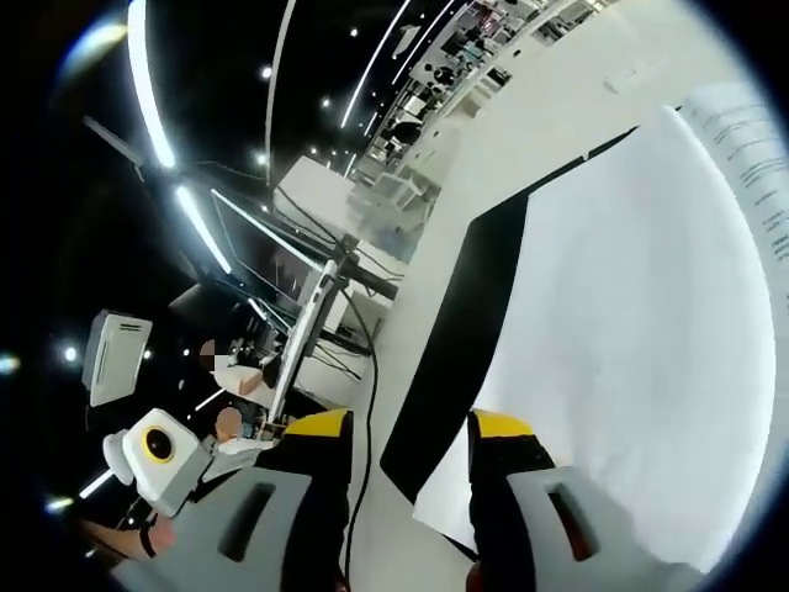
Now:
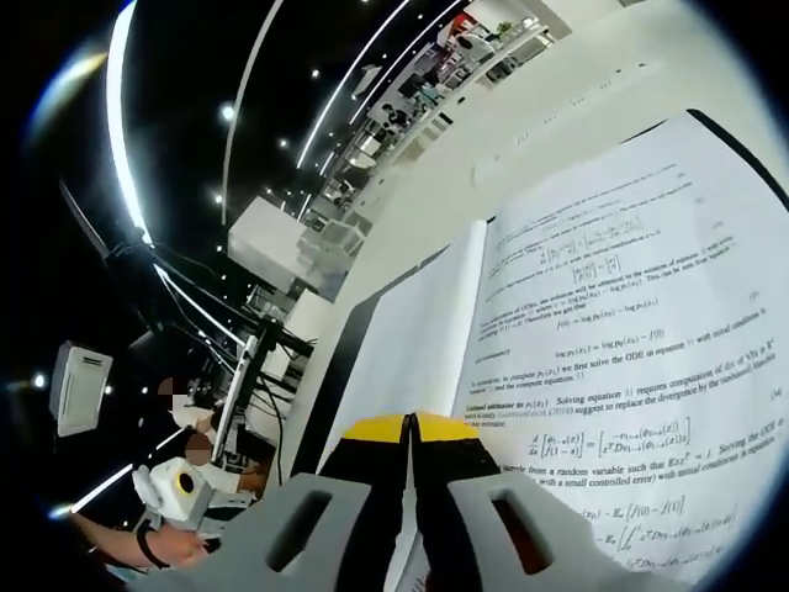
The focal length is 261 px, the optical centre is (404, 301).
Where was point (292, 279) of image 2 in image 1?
[341, 236]
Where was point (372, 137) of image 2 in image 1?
[416, 97]
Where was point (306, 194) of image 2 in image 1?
[351, 154]
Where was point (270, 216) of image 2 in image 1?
[317, 173]
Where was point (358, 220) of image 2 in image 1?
[411, 174]
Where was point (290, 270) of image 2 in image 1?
[339, 227]
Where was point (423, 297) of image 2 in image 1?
[597, 186]
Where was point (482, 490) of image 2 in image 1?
on the gripper
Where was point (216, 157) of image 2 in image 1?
[256, 119]
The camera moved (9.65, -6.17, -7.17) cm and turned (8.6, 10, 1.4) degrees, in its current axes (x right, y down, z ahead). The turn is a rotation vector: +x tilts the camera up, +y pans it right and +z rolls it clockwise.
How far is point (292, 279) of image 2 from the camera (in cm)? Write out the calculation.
In image 1: (341, 236)
Lens distortion: small
Corrected for the turn = (341, 236) rotated by (-8.6, -10, -1.4) degrees = (291, 276)
Disparity in y = 276 - 279 = -3 px, too small to triangulate
Depth ≈ 415.1 cm
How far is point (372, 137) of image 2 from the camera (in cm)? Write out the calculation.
In image 1: (416, 97)
Lens distortion: too large to triangulate
Depth ≈ 434.7 cm
